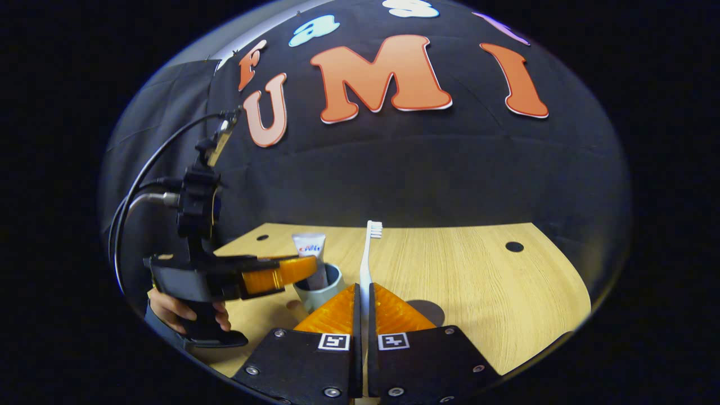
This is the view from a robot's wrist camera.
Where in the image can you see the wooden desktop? 477,292
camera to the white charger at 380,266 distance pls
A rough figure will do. white charger not found
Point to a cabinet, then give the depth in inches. not in frame
